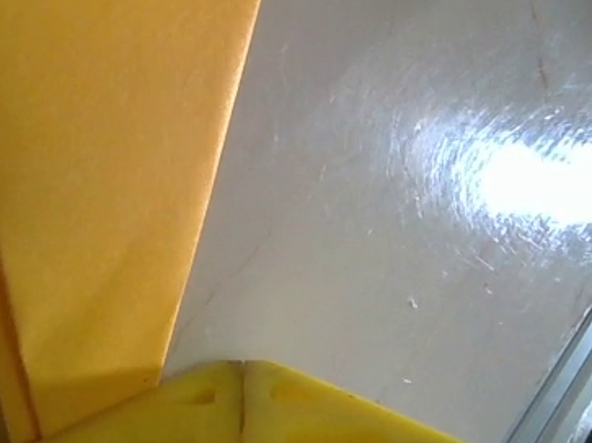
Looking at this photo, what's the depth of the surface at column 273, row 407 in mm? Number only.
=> 78
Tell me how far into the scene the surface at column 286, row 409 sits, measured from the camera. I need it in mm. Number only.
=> 78
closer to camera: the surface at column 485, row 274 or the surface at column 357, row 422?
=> surface at column 357, row 422
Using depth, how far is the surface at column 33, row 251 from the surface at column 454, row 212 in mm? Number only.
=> 94
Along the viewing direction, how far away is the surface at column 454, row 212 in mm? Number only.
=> 137
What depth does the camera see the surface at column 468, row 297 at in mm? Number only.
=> 158
